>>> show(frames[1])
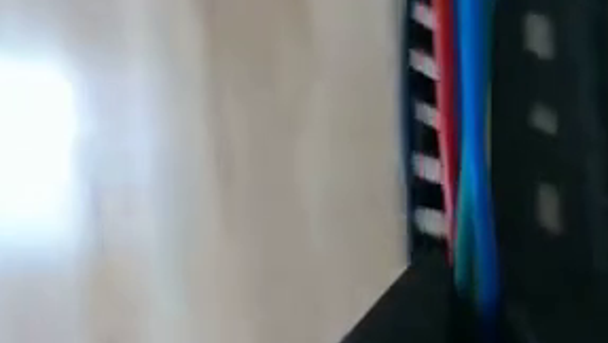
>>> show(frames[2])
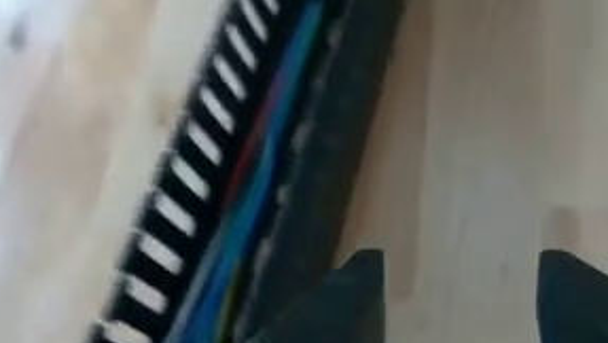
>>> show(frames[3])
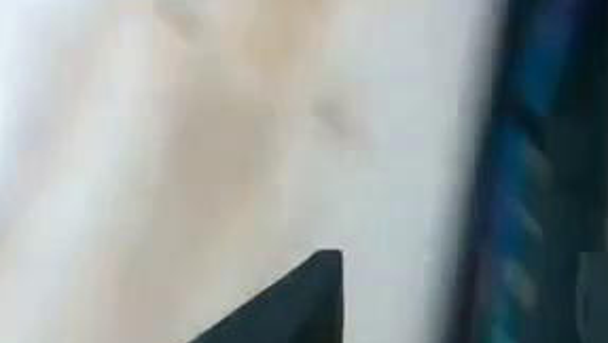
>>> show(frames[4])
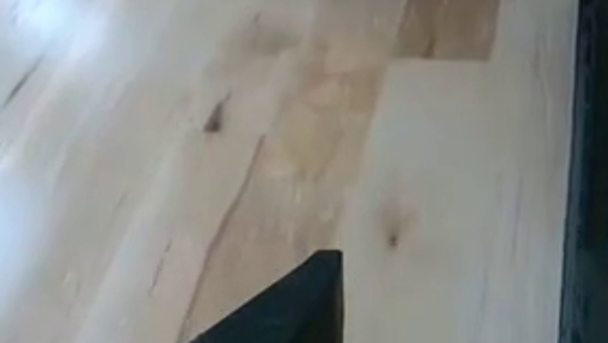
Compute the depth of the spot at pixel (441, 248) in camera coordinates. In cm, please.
24.6 centimeters.
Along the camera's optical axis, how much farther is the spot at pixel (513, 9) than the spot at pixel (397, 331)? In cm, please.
7.3 centimeters.
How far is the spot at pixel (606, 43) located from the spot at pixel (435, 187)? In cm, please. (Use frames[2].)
9.1 centimeters.
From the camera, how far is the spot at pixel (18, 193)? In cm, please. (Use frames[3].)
30.1 centimeters.
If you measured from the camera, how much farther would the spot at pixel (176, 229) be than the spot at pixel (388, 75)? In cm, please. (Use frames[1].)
4.8 centimeters.
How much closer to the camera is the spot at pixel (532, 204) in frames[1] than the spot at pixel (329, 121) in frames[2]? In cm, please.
8.6 centimeters.
